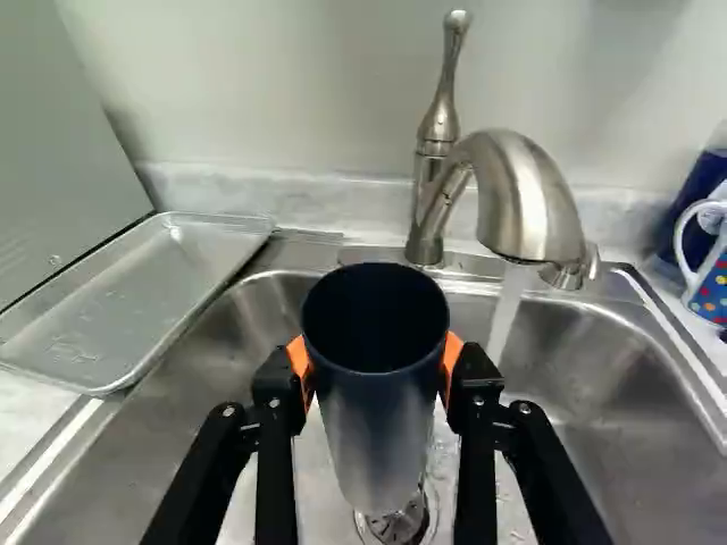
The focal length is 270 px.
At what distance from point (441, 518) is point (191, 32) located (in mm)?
732

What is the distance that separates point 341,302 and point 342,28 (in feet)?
1.211

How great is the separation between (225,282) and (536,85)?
0.472m

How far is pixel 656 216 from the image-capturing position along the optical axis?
37.8cm

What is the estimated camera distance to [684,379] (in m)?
0.262

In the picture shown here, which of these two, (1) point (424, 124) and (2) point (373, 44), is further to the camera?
(2) point (373, 44)

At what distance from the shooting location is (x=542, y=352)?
380 millimetres

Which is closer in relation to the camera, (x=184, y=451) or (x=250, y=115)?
(x=184, y=451)

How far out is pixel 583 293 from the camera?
0.357 m

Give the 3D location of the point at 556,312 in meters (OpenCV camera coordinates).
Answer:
(0.235, 0.034, 0.352)

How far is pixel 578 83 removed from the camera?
322mm

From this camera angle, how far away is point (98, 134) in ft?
1.221

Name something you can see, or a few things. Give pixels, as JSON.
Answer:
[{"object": "running water", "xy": [503, 308]}, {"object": "dark cup", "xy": [377, 414]}]

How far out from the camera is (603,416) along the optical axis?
342mm

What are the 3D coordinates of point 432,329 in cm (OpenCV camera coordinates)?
(3.2, 2.4, 15.3)

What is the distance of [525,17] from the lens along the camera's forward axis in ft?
0.964

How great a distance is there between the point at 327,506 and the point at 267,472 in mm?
354
